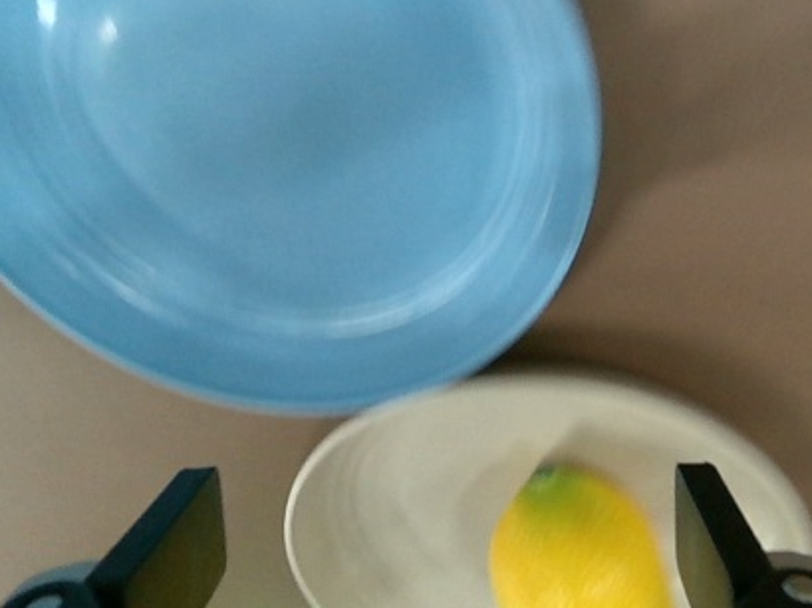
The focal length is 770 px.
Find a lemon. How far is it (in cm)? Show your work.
Pixel: (582, 573)
Edges: (489, 566), (664, 566)
Size in pixels = 664 - 489 = 175 px
Actual size ≈ 6.5 cm
Depth = focal length · actual size / size in pixels = 770 · 6.5 / 175 = 28.6 cm
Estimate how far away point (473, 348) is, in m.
0.25
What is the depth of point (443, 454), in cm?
29.2
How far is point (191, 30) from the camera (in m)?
0.22
